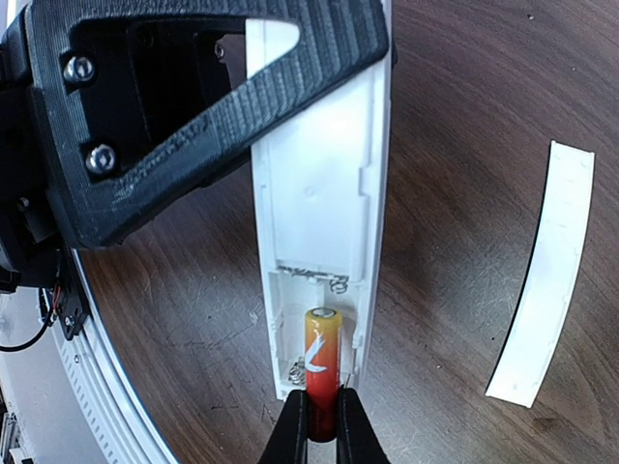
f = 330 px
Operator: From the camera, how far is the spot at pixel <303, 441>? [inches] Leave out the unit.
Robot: 2.6
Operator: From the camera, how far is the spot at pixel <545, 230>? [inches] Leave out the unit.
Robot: 5.9
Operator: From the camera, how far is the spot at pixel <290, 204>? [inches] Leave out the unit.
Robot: 2.9
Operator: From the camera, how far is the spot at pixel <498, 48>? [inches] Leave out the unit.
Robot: 6.9
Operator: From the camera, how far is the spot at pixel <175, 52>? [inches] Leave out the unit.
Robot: 3.4
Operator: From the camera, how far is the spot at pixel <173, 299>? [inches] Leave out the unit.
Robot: 9.8
